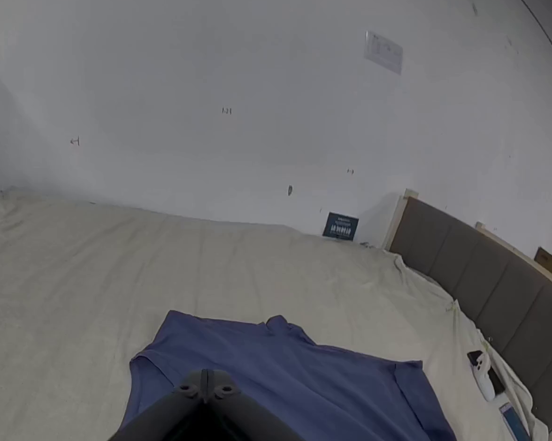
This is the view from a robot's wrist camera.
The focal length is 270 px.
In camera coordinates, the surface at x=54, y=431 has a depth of 167 mm.
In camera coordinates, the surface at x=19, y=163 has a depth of 826 mm.
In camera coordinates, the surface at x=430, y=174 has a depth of 1360 mm.
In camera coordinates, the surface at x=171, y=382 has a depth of 312 mm.
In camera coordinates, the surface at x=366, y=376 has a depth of 449 mm.
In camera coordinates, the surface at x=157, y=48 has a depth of 881 mm.
